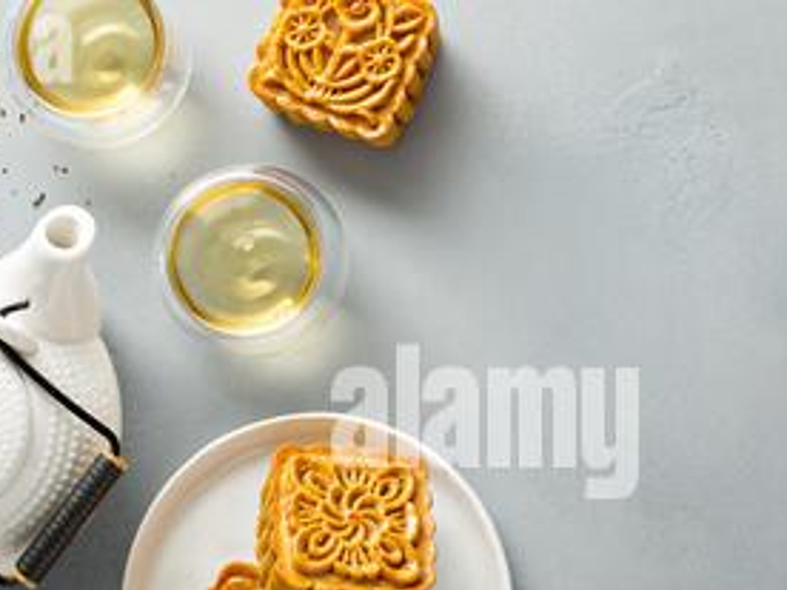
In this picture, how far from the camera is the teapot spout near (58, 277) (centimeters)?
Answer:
96.5 centimeters.
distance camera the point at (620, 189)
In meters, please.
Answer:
It's roughly 1.099 meters from the lens.
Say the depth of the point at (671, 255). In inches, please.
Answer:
I'd say 43.3 inches.
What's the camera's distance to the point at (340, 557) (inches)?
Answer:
38.9 inches from the camera.
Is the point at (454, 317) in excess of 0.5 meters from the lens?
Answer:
Yes
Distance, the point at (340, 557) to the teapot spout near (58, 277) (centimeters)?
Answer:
Approximately 17.0 centimeters.
